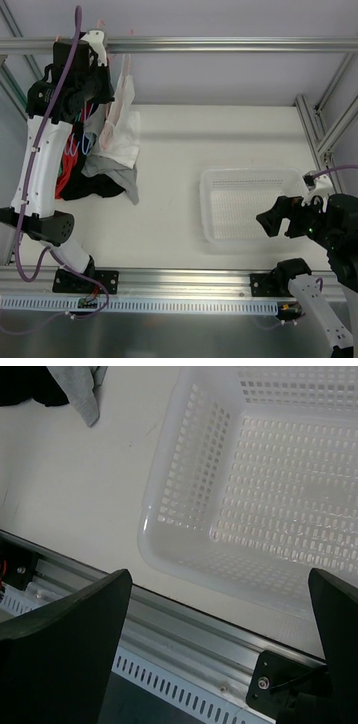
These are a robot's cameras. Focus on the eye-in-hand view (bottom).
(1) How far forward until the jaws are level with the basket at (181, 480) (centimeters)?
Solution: 20.6
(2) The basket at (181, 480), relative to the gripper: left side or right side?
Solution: left
